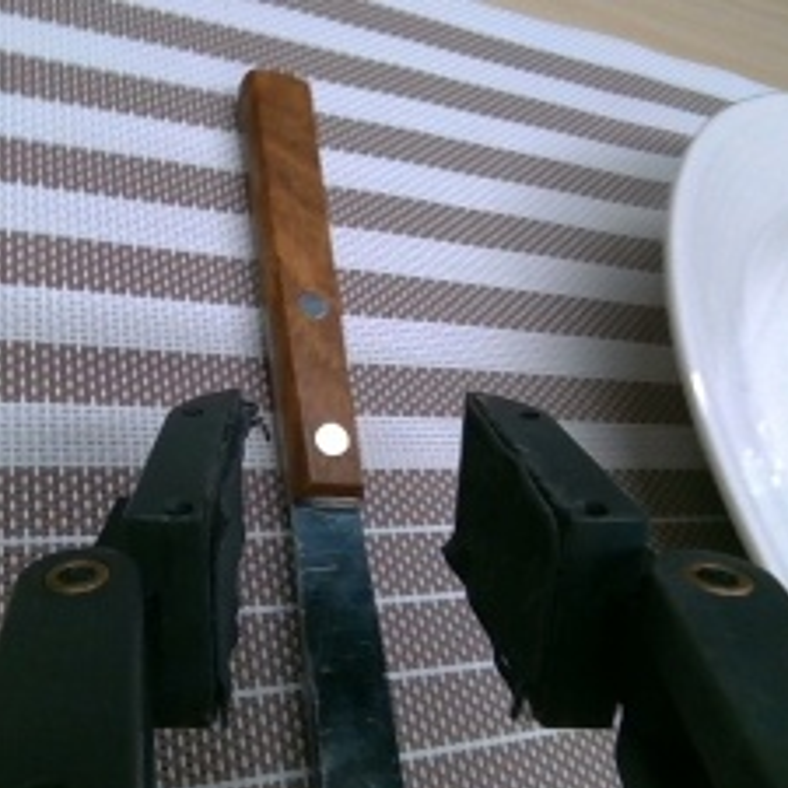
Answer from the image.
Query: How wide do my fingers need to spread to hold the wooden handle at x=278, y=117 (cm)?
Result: 1.4
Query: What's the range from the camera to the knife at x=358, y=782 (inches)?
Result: 3.7
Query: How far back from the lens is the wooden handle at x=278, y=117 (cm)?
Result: 16.0
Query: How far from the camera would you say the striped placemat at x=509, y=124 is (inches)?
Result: 8.2
